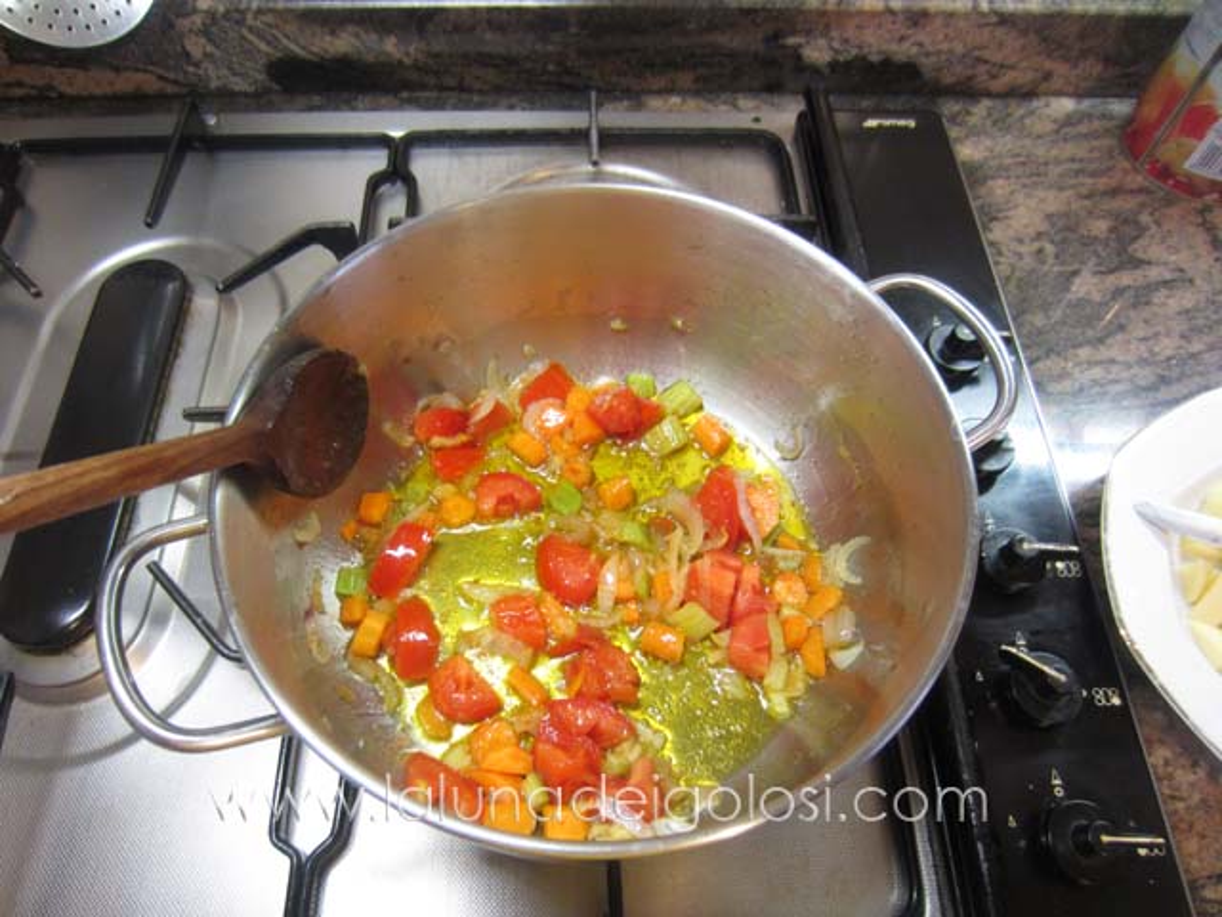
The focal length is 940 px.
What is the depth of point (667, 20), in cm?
50.1
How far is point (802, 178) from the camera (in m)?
0.506
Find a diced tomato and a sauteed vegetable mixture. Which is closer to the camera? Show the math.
Diced tomato: pixel (585, 723), depth ≈ 39.2 cm
Sauteed vegetable mixture: pixel (589, 604), depth ≈ 43.8 cm
Compare the depths: 39.2 < 43.8
Closer to the camera: diced tomato
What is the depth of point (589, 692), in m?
0.406
